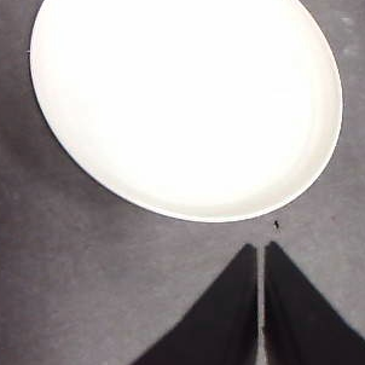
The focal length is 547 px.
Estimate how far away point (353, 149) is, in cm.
40.8
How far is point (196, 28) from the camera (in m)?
0.395
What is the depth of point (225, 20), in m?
0.405
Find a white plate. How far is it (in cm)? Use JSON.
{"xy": [184, 78], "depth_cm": 37.6}
